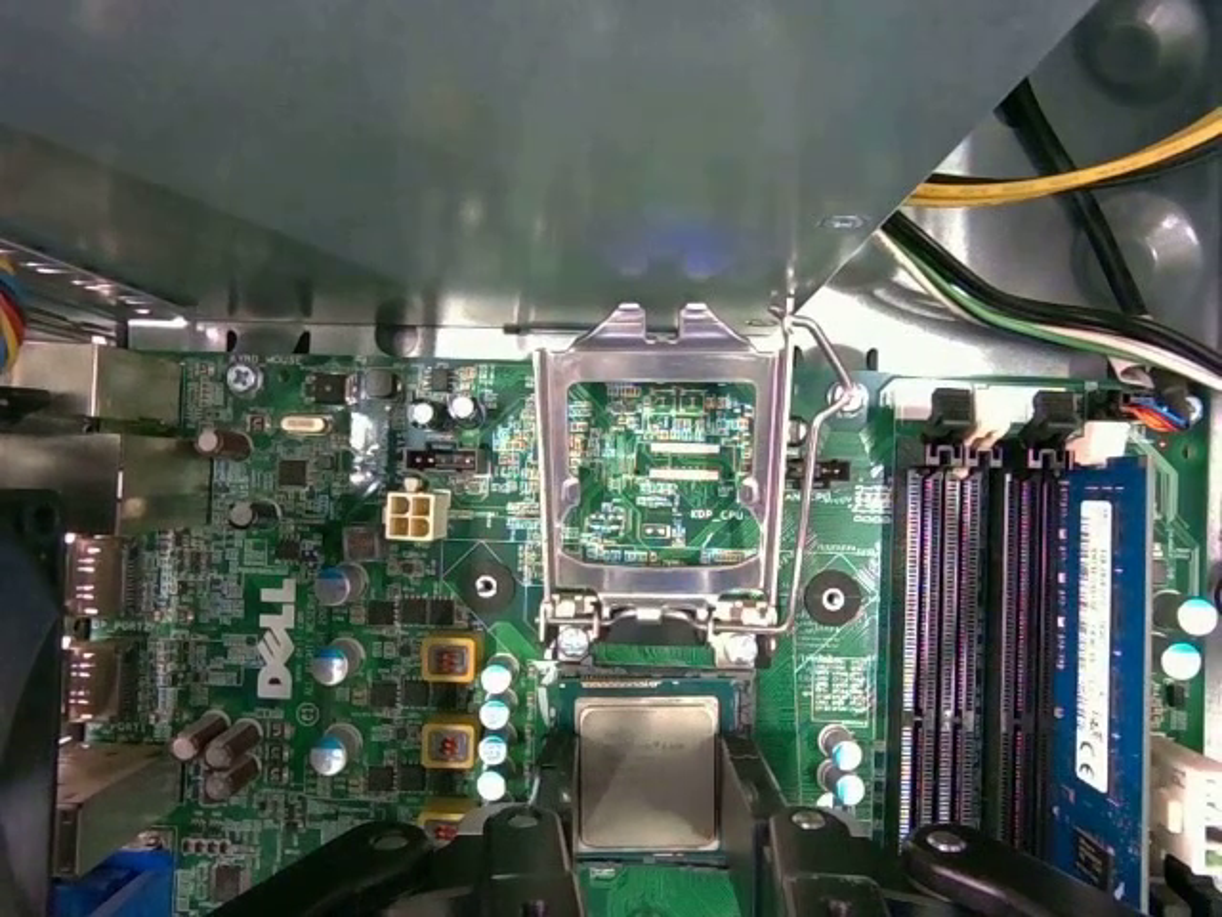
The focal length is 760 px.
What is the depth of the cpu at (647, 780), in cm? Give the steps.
Real size ≈ 3.2 cm
Endpoints: (647, 698), (647, 853)
Size in the image = 853 - 698 = 155 px
Distance from the camera = focal length · real size / size in the image = 760 · 3.2 / 155 = 15.7 cm
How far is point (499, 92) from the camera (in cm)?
6.9
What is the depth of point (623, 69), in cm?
6.4
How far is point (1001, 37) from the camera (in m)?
0.06
